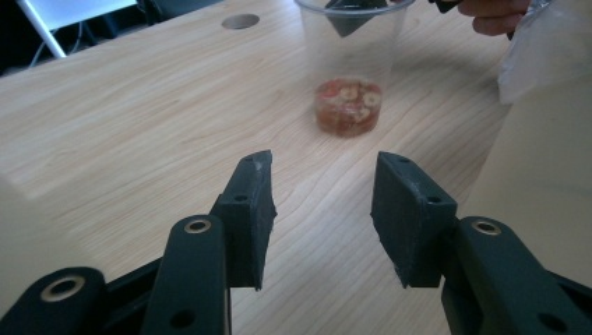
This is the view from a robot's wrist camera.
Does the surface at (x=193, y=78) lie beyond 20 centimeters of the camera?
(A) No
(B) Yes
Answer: B
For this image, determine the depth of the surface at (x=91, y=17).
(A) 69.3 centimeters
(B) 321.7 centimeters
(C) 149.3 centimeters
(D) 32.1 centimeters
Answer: C
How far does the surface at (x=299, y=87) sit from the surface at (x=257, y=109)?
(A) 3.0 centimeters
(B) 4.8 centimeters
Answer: B
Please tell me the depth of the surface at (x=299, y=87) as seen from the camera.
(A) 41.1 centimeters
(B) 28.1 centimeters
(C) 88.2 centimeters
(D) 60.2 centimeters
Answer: B
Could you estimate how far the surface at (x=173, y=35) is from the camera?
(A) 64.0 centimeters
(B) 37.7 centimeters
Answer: B
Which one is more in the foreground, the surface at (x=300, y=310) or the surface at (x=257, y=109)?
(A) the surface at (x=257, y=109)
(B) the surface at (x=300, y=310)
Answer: B
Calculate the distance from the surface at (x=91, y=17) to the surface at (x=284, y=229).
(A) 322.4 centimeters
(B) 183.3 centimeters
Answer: B
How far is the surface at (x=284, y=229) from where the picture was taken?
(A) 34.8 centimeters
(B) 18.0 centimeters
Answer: B
